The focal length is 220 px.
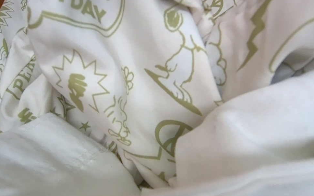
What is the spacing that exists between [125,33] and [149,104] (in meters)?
0.035

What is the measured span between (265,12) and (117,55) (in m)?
0.068

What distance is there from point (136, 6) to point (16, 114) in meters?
0.120

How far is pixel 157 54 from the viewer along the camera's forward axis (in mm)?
110

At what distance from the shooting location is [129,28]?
113 millimetres

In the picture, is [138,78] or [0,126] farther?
[0,126]

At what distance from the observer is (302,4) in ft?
0.264

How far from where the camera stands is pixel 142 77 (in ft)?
0.376

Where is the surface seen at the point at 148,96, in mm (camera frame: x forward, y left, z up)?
(114, 5, 0)

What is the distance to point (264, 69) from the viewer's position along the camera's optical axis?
0.083m

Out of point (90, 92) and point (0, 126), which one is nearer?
point (90, 92)

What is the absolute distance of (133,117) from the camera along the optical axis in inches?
4.64

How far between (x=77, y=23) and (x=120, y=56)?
2.5 cm

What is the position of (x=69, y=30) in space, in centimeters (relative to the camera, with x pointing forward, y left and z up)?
(10.9, 4.3, 3.0)

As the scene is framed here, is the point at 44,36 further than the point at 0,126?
No

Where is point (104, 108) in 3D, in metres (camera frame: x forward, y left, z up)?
(0.119, 0.029, -0.006)

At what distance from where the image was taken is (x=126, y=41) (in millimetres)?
115

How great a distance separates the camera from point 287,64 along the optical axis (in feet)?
0.281

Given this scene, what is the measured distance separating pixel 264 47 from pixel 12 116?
0.167m

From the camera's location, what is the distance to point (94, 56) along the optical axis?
0.115 meters
